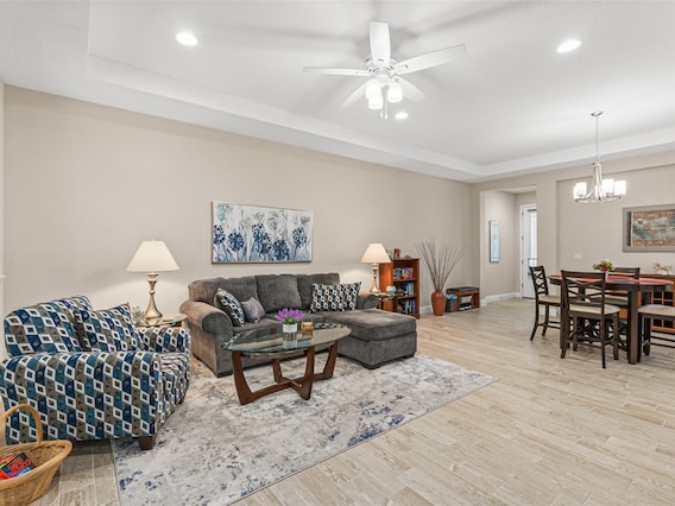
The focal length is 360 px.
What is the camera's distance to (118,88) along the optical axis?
3350mm

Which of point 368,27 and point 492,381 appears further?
point 492,381

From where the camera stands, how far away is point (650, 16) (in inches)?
102

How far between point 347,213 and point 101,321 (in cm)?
390

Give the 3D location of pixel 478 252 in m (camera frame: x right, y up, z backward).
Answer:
(3.08, 0.01, -7.93)

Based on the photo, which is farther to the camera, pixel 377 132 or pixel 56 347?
pixel 377 132

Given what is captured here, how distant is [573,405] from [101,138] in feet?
16.4

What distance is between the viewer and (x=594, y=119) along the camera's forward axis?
4.68 m

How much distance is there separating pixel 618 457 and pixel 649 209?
508 centimetres

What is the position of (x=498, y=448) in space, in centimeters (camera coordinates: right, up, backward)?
(101, -123, -228)

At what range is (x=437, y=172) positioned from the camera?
6925mm

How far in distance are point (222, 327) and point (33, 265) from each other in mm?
1847

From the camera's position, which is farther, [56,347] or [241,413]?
[241,413]

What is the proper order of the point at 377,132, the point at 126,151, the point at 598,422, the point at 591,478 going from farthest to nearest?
the point at 377,132
the point at 126,151
the point at 598,422
the point at 591,478

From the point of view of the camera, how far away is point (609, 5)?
2499 millimetres

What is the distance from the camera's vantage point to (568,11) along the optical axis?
8.41 feet

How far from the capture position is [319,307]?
469 cm

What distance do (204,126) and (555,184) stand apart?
6.02 meters

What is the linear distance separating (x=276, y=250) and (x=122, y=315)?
2393 millimetres

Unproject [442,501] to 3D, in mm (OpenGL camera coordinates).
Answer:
(525, -1245, -1808)

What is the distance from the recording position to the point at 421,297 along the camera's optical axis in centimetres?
697

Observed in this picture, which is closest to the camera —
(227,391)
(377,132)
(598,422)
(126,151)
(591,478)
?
(591,478)

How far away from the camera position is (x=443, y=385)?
3.30 metres
